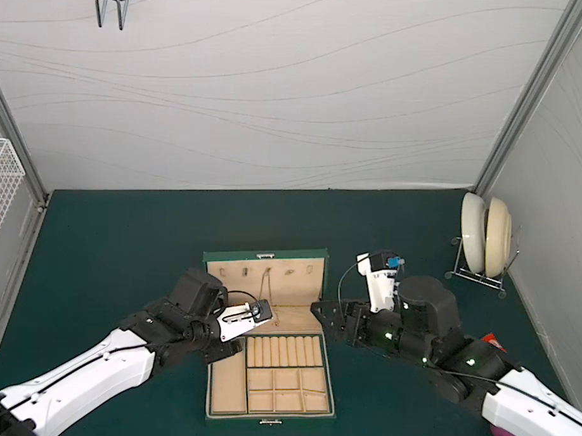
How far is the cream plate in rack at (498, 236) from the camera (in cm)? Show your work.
Actual span ≈ 16.3 cm
Edges: (498, 198), (498, 275)
Span in pixels = 275 − 198 = 77 px
Focal length ≈ 460 px
Distance from the camera = focal length × actual span / span in pixels = 460 × 16.3 / 77 = 97.4 cm
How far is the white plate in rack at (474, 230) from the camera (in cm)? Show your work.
Actual span ≈ 17.4 cm
Edges: (474, 191), (474, 270)
Span in pixels = 270 − 191 = 79 px
Distance from the camera = focal length × actual span / span in pixels = 460 × 17.4 / 79 = 101.3 cm
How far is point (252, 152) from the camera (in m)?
1.177
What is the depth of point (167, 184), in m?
1.243
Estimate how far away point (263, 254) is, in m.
0.839
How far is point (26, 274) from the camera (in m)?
1.077
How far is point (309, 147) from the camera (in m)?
1.183
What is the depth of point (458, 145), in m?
1.171
